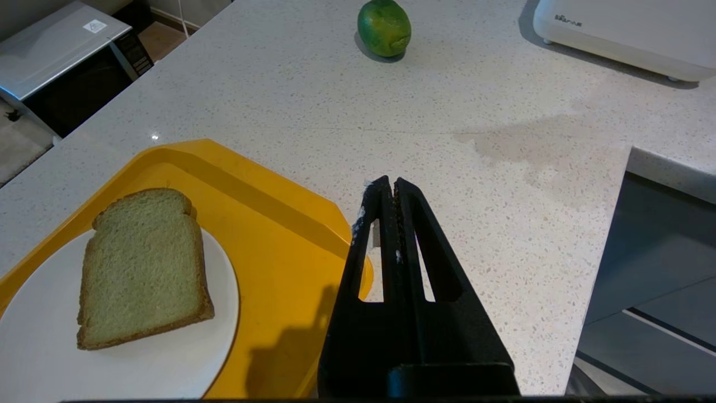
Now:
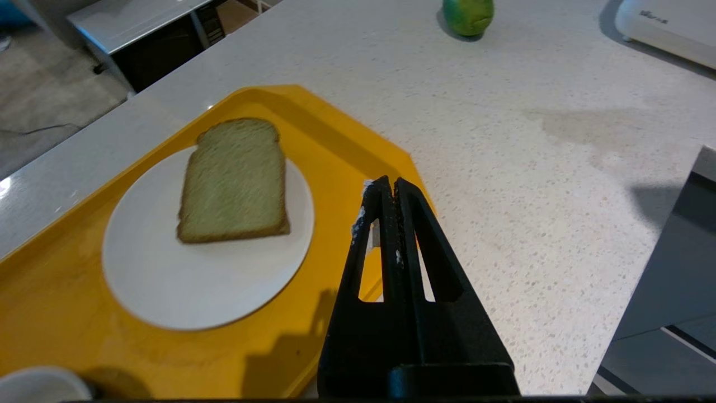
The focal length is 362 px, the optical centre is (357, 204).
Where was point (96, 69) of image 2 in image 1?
[12, 116]
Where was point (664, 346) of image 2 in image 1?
[628, 327]
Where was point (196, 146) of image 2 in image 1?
[93, 231]
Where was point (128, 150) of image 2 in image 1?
[17, 240]
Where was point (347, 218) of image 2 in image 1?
[279, 287]
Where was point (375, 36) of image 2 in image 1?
[291, 68]
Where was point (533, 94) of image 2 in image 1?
[462, 112]
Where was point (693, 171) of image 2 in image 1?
[627, 174]
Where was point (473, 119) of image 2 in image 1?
[403, 149]
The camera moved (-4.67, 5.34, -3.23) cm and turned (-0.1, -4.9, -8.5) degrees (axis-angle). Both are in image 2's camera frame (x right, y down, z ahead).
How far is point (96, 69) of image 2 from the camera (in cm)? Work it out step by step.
Same point in image 1: (12, 116)
Lens distortion: small
Corrected for the turn = (12, 116) rotated by (0.1, 4.9, 8.5) degrees = (82, 77)
Parallax in x = 82 − 96 = -14 px
Pixels from centre = 82 − 357 = -275 px
Depth = (focal length × move right − pixels from centre × move ahead) / parallax = (362 × (-4.67) − (-275) × (-3.23)) / (-14) = (-1690.54 − 888.25) / (-14) = -2578.79 / (-14) = 184.2 cm
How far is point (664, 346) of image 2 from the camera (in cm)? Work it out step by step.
Same point in image 1: (628, 327)
Lens distortion: too large to triangulate
Estimated depth ≈ 75.9 cm
